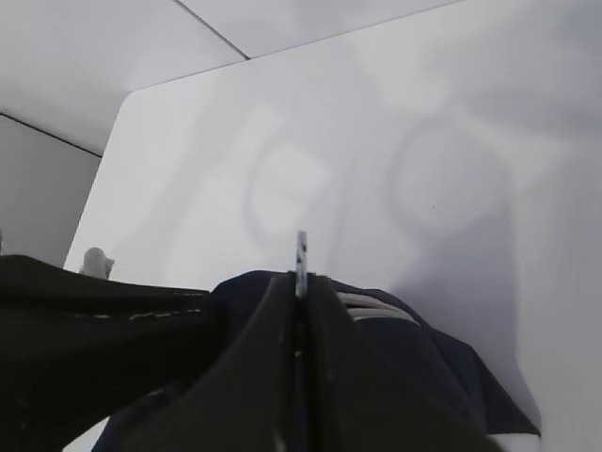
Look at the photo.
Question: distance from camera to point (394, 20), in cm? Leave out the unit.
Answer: 43.9

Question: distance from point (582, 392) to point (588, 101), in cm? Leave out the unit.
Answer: 18.2

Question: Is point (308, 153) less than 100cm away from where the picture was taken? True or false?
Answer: true

